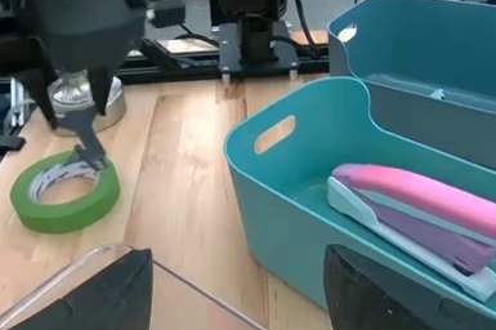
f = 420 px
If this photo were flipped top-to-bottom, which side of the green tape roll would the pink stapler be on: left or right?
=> Right
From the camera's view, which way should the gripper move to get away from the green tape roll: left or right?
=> Right
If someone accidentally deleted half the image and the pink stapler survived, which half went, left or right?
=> Left
